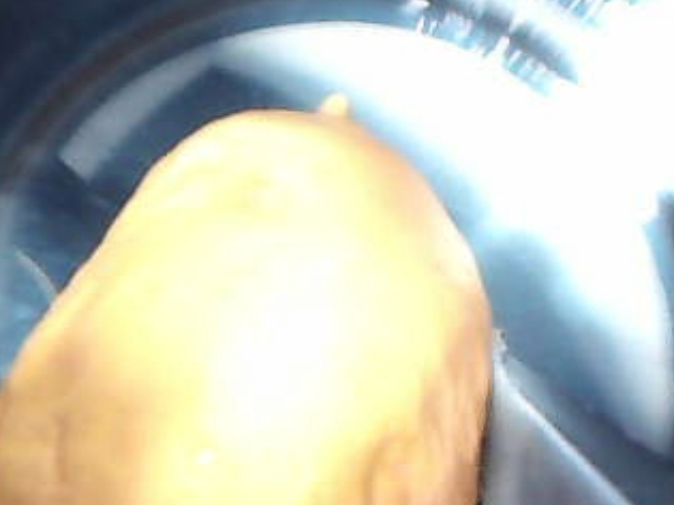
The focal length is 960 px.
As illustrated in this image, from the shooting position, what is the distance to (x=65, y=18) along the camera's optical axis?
0.17 meters

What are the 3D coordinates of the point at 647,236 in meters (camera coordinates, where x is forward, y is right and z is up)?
(0.175, 0.053, 0.003)

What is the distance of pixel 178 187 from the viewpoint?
0.380 feet

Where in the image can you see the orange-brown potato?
(242,403)

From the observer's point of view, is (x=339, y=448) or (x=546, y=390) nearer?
(x=339, y=448)

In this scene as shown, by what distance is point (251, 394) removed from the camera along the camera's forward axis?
95 mm

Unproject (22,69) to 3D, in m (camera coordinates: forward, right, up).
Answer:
(0.169, -0.057, 0.033)

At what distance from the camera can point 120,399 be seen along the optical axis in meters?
0.10

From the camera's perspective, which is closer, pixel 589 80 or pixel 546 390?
pixel 546 390

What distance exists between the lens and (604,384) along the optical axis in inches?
6.80

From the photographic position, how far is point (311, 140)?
119mm

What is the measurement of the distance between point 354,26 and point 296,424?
0.10m

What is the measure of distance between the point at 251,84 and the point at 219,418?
0.10m

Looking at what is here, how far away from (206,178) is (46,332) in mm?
26

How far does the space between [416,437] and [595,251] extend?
0.282 ft

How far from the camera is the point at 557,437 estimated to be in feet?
0.37

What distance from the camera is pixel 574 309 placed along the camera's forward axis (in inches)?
6.98

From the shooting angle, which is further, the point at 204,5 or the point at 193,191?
the point at 204,5
